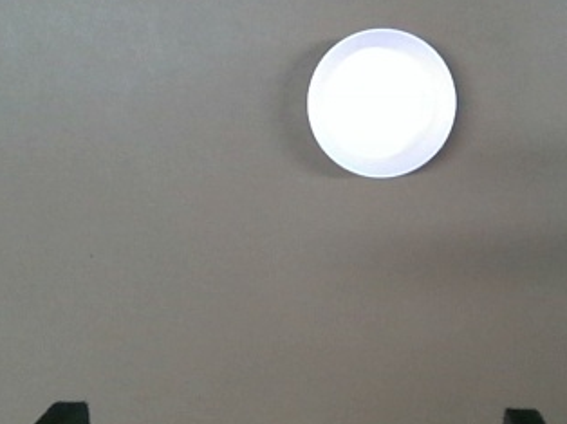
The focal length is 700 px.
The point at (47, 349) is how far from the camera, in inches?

~26.0 inches

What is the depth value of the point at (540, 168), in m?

~0.596 metres

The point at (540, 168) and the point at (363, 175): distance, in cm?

~15.8 centimetres

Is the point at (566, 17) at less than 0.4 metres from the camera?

no

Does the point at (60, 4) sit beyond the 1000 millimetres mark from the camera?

no

